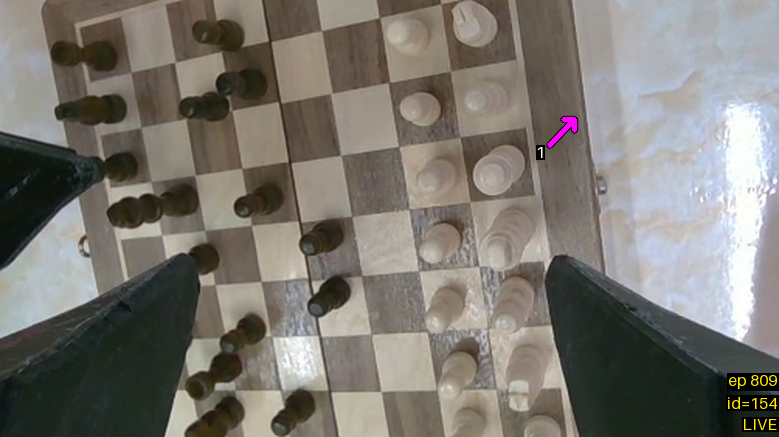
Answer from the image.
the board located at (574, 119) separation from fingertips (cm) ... 15.3
